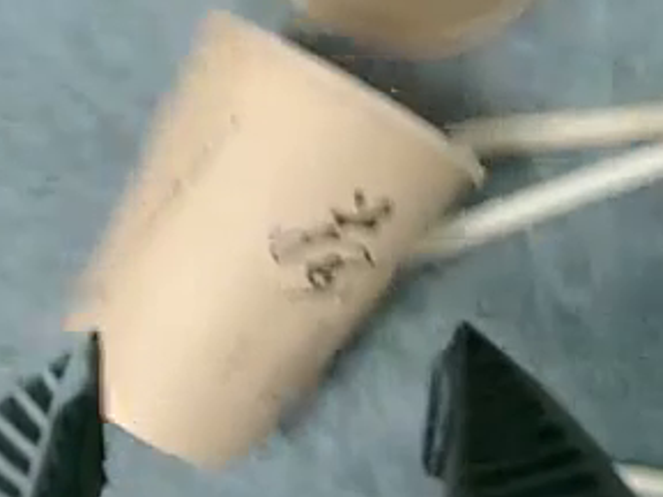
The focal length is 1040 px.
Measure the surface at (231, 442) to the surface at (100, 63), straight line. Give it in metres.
0.106
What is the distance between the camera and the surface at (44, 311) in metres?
0.259
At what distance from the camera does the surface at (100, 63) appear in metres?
0.267
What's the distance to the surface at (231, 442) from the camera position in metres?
0.232
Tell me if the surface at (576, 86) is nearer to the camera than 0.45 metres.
yes
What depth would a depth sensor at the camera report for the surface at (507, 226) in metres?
0.256
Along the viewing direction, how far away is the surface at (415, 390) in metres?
0.252
